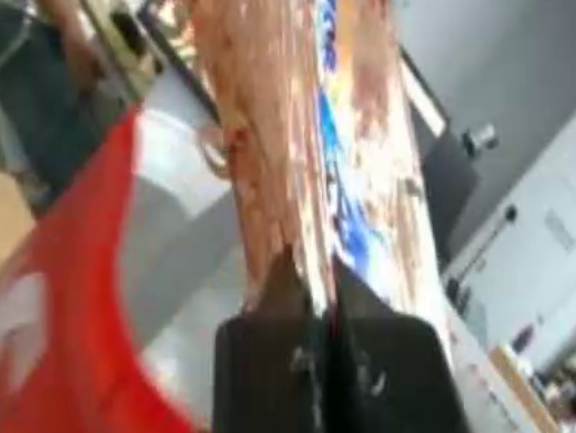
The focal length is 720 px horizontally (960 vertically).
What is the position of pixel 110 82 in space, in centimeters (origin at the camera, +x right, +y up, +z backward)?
(-42.5, 24.0, -173.0)

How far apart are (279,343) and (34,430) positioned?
5.93 inches

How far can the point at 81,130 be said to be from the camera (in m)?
1.811

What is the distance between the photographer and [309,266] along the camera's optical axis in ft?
0.419

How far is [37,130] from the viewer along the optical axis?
1.845 m

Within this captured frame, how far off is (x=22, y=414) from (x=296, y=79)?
15.5 cm

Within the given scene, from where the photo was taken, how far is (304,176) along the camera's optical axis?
0.132 meters

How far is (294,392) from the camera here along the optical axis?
107mm

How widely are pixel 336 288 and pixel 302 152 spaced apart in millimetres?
20

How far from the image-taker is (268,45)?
13.4 cm

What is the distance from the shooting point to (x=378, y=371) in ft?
0.369

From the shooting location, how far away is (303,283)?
126 millimetres

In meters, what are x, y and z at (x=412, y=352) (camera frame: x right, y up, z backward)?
(0.020, -0.016, -0.116)

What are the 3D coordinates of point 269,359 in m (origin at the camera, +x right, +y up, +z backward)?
(-0.003, -0.017, -0.111)

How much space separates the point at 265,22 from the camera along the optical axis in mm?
134
